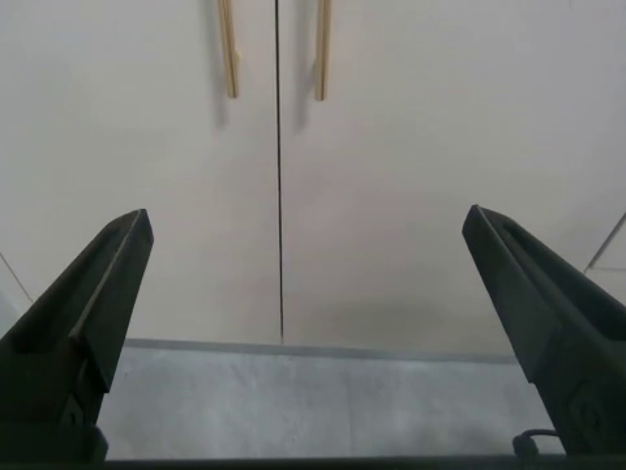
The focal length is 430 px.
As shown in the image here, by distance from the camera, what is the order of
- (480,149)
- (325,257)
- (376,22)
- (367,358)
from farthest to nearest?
(367,358)
(325,257)
(480,149)
(376,22)

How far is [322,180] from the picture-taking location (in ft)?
1.49

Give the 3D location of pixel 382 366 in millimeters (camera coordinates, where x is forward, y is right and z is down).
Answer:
(766, 122, 233)

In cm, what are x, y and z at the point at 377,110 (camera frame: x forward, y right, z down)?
(40.0, 5.8, -11.5)

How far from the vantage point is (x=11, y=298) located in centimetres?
59.6

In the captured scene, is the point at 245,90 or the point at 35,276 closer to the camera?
the point at 245,90

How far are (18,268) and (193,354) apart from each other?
12.91 inches

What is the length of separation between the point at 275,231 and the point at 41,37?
296mm

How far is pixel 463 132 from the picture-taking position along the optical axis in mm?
418

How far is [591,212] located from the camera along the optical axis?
48.7 cm

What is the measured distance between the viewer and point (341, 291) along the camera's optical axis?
1.891 ft

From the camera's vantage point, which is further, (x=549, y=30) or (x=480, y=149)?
(x=480, y=149)

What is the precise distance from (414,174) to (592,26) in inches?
7.16

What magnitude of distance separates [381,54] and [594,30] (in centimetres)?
16.7

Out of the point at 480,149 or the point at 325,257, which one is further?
the point at 325,257

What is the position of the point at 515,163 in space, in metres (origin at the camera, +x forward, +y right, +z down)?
(0.442, 0.201, -0.071)

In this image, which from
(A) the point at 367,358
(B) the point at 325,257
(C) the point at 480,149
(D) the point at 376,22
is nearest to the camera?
(D) the point at 376,22

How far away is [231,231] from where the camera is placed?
50.3 centimetres

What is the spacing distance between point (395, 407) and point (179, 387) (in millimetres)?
368

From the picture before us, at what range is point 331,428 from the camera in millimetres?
686

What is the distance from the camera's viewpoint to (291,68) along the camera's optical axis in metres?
0.37

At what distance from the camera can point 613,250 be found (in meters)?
0.53

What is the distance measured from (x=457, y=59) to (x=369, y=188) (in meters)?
0.15
